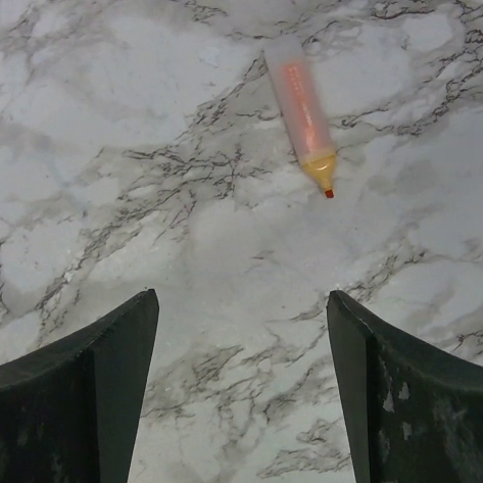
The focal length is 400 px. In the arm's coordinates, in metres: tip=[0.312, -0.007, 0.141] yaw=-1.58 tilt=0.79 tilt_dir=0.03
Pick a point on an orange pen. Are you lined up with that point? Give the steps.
Orange pen: pixel (301, 107)
Going straight down, the gripper lands at: (255, 261)
Gap right in the picture ≈ 0.031 m
Gap up in the picture ≈ 0.099 m
Picture right, in the arm's axes = (cos(yaw), sin(yaw)) = (cos(-1.58), sin(-1.58)) = (-0.009, -1.000)
Picture up, in the arm's axes = (-sin(yaw), cos(yaw)) = (1.000, -0.009)
Move = gap right × picture right + gap up × picture up = 0.031 × (-0.009, -1.000) + 0.099 × (1.000, -0.009) = (0.099, -0.032) m
New position = tip + move = (0.312, -0.007) + (0.099, -0.032) = (0.411, -0.039) m
Length of the move = √(0.099² + (-0.032)²) = 0.104 m
Lined up (within 0.02 m)? 0.104 ≥ 0.02, so no
